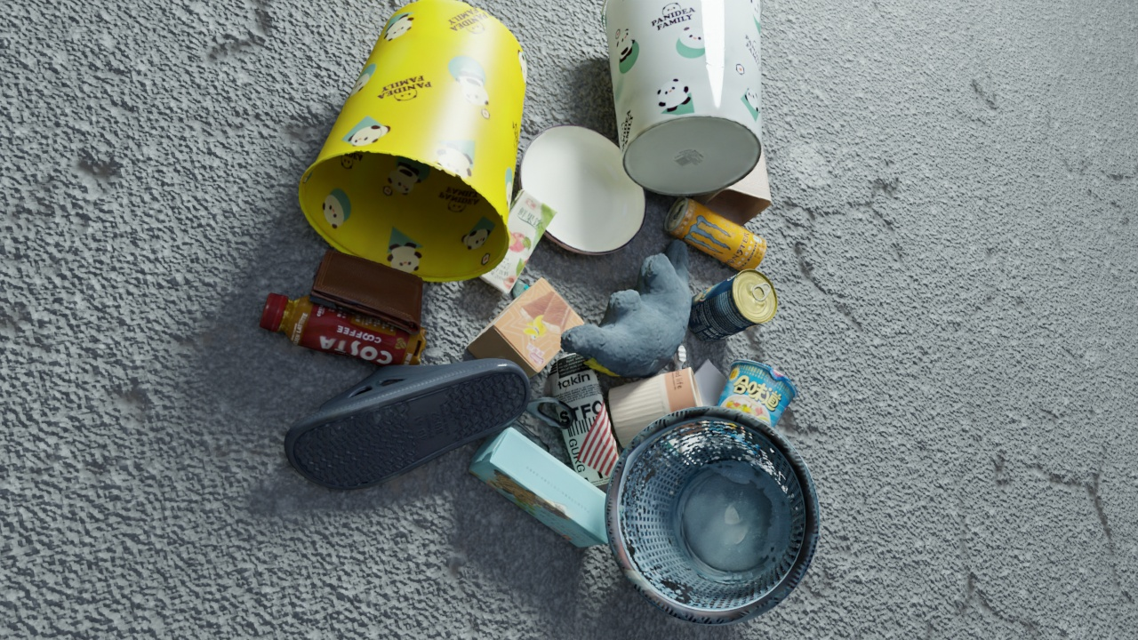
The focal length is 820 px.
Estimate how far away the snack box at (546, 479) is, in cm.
94.5
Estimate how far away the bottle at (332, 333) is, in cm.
90.5
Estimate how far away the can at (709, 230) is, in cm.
118.5
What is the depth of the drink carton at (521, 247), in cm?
101.9
